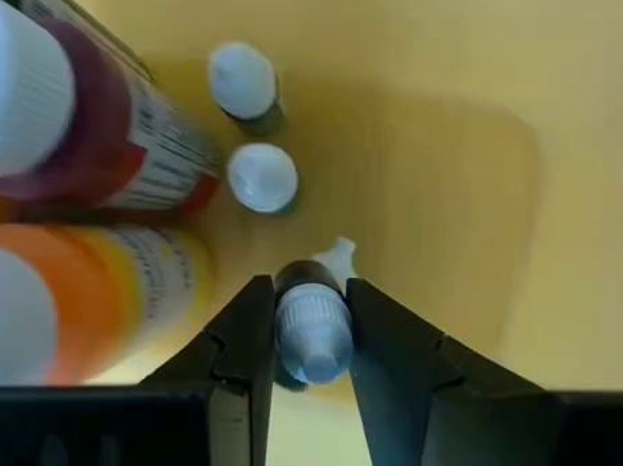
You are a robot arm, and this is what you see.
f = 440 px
Want the tray near (438,153) farther from the image centre? Push it from which side, right or left?
=> Left.
Turn this picture through a half turn: is the tray near (438,153) then on the left or right of it?
=> Left.
